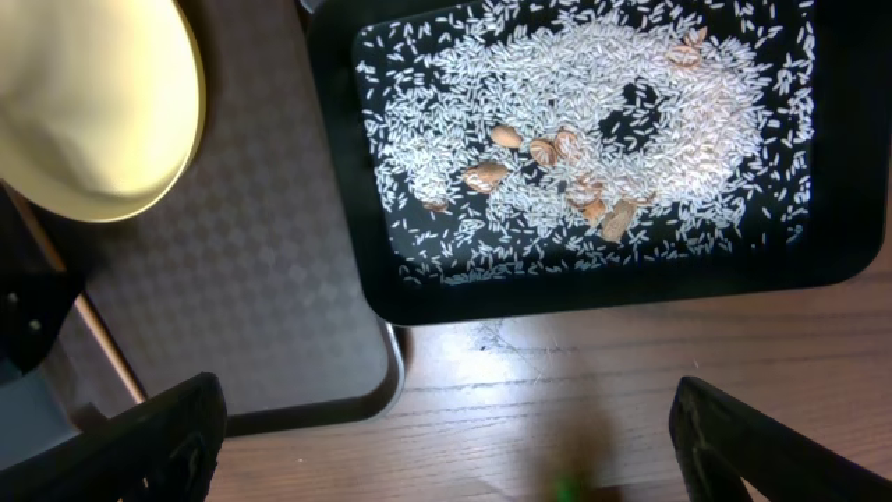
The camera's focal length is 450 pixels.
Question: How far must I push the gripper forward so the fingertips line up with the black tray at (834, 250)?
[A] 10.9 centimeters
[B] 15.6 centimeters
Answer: B

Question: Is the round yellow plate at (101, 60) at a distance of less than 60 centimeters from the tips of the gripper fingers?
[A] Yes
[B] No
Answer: A

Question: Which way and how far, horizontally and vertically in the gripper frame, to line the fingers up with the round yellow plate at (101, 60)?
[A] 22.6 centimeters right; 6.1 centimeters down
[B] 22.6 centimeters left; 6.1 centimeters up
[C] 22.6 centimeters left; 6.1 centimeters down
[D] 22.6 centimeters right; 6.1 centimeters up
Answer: B

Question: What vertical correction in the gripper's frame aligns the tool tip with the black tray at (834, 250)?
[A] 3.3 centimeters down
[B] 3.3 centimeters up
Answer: A

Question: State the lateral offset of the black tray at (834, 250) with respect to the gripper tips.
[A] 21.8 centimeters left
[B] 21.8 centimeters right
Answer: B

